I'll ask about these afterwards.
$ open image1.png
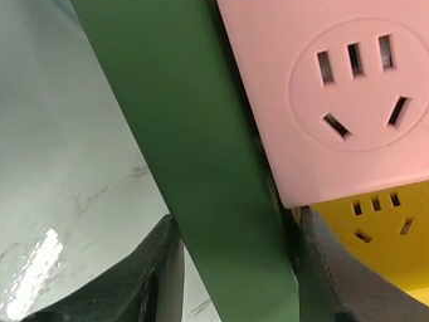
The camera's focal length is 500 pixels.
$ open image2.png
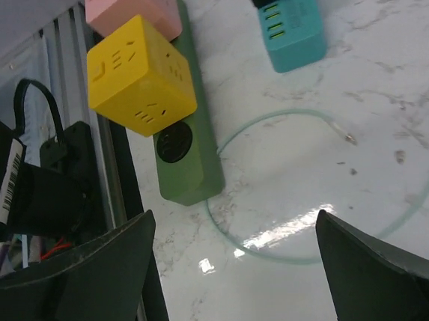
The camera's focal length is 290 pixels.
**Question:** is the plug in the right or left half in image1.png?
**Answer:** right

